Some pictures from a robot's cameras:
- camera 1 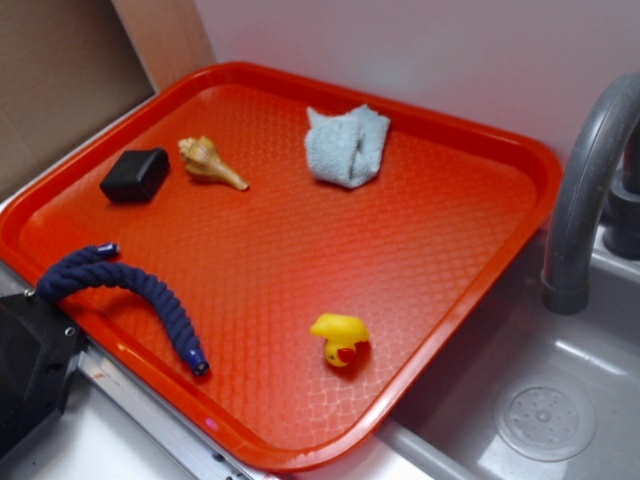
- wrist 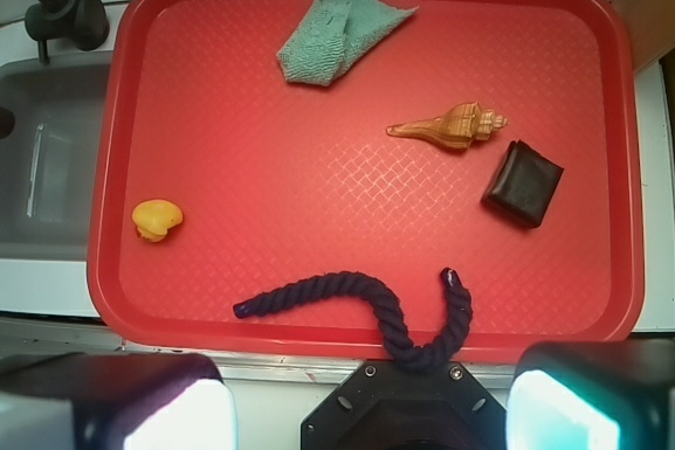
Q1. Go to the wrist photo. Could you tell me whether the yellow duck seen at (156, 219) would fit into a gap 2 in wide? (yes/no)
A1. Yes

